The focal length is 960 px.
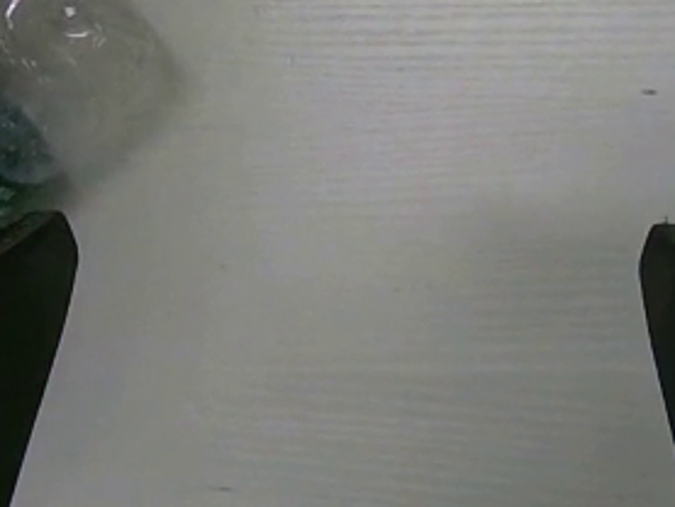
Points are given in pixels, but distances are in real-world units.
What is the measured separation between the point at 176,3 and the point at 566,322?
18.6 cm

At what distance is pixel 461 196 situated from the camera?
1.089 feet

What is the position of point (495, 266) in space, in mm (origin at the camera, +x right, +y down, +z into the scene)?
(55, 4, 330)

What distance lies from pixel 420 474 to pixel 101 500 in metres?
0.125

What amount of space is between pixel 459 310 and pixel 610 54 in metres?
0.102

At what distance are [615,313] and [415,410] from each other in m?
0.077

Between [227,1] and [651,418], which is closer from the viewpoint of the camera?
[651,418]

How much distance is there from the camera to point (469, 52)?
328 mm

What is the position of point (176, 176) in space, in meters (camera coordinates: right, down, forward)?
(-0.060, -0.029, 0.363)

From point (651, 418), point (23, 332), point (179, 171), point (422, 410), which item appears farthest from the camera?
point (179, 171)

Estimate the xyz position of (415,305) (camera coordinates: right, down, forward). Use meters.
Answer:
(0.028, 0.018, 0.339)

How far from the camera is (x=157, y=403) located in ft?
1.216

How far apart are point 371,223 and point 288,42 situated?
7.3 cm

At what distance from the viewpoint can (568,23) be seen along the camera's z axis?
1.041 feet

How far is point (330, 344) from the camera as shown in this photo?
1.147 feet

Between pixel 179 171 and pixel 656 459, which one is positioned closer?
pixel 656 459

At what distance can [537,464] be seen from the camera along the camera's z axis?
0.331 metres

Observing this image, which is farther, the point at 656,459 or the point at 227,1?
the point at 227,1

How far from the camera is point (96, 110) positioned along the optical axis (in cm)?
34.7

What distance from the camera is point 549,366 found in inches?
12.88

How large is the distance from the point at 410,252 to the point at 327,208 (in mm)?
34

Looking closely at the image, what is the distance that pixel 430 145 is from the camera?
1.096 ft

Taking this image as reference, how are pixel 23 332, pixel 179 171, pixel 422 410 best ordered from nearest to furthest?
pixel 23 332 → pixel 422 410 → pixel 179 171
